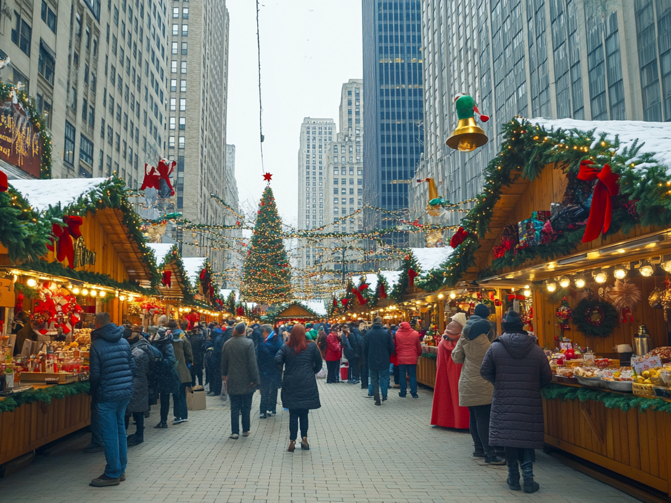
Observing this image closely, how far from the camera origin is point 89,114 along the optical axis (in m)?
40.5

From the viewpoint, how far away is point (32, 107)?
11.2m

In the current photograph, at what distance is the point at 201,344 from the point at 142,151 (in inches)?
1773

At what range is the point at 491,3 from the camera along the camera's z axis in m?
57.8

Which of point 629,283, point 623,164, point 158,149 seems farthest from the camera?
point 158,149

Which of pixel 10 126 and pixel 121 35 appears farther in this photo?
pixel 121 35

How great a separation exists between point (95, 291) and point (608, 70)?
32168mm

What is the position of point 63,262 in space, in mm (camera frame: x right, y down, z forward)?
(-4626, 185, 9760)

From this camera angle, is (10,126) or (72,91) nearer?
(10,126)

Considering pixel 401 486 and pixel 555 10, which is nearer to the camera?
pixel 401 486

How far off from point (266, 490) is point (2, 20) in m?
28.4

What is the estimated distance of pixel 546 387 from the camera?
858 centimetres

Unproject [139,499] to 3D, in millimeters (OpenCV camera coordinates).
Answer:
(-2040, 2577, 6015)

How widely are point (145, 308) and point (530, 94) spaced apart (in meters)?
39.4

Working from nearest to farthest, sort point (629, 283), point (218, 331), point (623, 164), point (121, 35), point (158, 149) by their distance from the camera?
point (623, 164)
point (629, 283)
point (218, 331)
point (121, 35)
point (158, 149)

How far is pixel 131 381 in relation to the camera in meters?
7.06

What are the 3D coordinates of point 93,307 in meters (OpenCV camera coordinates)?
(-5.57, 1.29, 13.26)

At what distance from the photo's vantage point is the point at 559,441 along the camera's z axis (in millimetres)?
8313

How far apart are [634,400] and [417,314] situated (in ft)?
61.6

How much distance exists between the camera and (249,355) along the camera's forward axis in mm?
9813

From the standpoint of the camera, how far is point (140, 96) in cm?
5643

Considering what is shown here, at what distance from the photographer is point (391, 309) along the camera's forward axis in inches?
1060

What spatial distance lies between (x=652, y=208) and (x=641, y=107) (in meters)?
28.5
